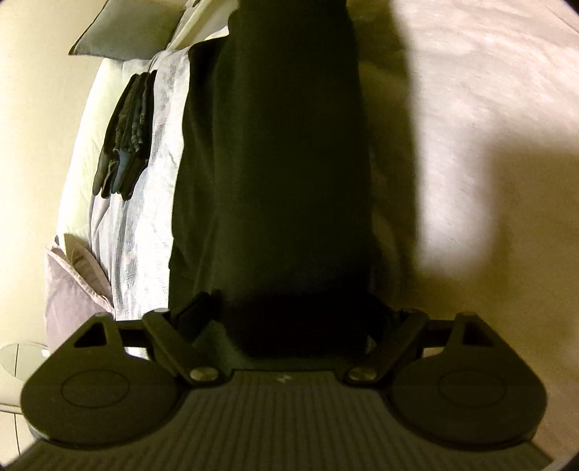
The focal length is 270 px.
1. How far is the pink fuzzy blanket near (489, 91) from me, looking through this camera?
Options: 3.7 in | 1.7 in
3.7 in
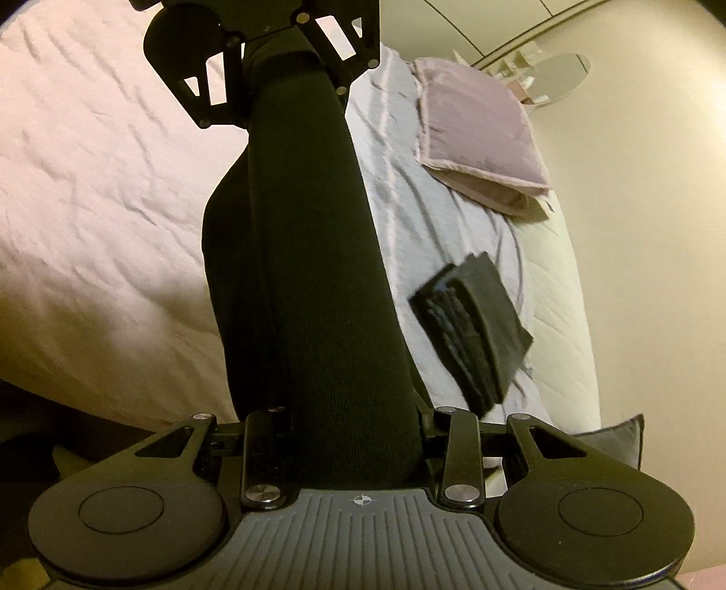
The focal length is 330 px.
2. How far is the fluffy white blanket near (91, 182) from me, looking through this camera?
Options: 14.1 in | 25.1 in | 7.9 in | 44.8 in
14.1 in
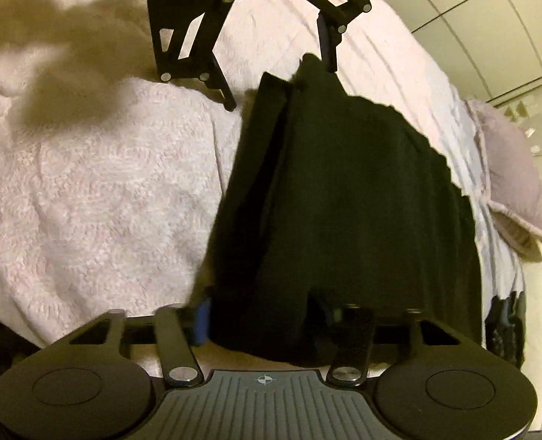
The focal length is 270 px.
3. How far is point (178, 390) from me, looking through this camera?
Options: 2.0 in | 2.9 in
2.0 in
